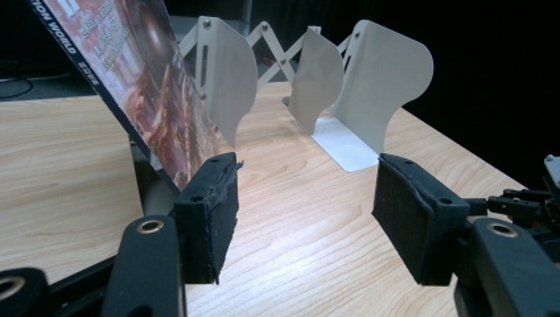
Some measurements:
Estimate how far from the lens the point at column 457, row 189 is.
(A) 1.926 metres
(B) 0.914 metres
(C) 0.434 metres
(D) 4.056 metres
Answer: C
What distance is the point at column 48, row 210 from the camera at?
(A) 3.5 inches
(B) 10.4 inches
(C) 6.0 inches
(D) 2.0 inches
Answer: B
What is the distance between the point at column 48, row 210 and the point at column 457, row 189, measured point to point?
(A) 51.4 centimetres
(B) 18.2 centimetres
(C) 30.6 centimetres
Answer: A
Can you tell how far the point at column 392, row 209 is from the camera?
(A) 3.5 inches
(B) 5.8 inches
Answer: A
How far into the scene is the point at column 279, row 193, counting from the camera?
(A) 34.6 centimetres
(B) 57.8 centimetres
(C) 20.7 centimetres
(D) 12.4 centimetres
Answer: A
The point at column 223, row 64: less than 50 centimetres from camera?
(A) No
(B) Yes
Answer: B
